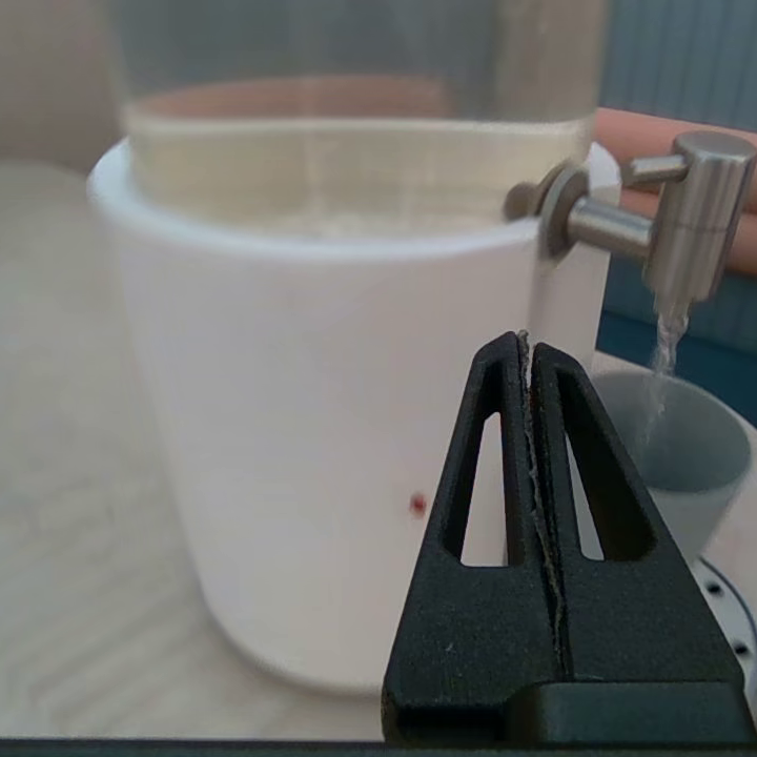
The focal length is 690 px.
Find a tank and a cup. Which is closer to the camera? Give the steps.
Tank: at (342, 119), depth ≈ 21.7 cm
Cup: at (688, 453), depth ≈ 29.8 cm
Comparison: 21.7 < 29.8
Closer: tank
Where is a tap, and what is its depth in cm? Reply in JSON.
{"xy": [678, 243], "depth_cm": 23.2}
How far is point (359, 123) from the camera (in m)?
0.217
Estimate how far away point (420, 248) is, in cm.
22.5
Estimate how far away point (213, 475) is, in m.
0.302
